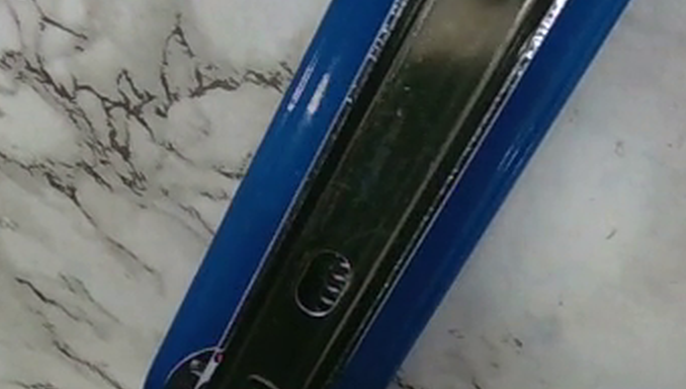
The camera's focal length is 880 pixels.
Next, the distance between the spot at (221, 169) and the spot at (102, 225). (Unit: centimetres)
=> 2.6 centimetres
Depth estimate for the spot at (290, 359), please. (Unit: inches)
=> 4.4 inches
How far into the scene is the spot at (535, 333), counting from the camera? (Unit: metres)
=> 0.137 metres
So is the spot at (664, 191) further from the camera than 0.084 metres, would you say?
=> Yep
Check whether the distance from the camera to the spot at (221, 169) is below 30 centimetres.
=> Yep
